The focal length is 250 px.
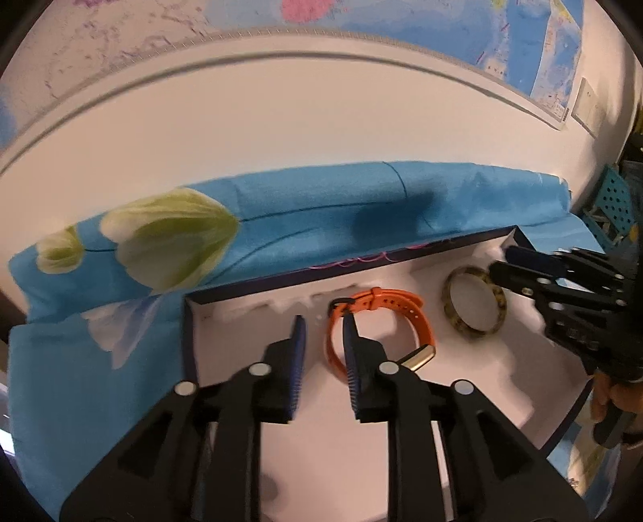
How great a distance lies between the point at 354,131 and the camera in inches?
7.09

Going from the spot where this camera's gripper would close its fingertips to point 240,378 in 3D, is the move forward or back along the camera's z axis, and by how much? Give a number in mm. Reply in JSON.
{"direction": "back", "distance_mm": 58}

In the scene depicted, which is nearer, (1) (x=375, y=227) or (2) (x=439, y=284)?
(2) (x=439, y=284)

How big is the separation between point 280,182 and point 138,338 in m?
0.159

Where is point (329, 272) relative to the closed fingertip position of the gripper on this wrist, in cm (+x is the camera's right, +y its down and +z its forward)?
(0.4, -2.6, 2.2)

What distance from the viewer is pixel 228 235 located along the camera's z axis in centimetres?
19.2

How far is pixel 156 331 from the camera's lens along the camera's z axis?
0.440ft

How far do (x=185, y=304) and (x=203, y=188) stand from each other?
3.56 inches

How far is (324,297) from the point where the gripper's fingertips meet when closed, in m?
0.032

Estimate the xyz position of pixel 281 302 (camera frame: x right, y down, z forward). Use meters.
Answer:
(-0.027, 0.028, 0.156)

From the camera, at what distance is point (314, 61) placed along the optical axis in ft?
0.419

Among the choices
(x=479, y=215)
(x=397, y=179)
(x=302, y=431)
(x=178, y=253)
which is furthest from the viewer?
(x=479, y=215)

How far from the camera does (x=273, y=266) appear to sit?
21.8cm

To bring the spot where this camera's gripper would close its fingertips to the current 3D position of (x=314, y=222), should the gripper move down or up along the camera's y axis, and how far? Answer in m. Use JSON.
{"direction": "up", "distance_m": 0.065}

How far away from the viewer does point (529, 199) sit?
0.286 m

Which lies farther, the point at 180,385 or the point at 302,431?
the point at 302,431

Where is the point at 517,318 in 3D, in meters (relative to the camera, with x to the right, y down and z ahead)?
(0.171, 0.053, 0.165)

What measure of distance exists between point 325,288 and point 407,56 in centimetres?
18.7

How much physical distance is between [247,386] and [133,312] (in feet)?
0.459

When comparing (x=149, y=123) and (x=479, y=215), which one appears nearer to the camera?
(x=149, y=123)

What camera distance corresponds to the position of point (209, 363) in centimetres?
13.0

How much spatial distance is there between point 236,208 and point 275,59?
115mm

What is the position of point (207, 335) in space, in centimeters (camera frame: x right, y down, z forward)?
(-7.4, 4.8, 14.0)

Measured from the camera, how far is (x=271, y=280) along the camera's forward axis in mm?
143

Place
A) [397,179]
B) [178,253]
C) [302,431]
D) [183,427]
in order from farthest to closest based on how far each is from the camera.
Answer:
[397,179] → [178,253] → [302,431] → [183,427]

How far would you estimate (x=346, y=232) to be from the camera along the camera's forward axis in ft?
0.723

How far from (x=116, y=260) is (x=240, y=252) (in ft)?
0.395
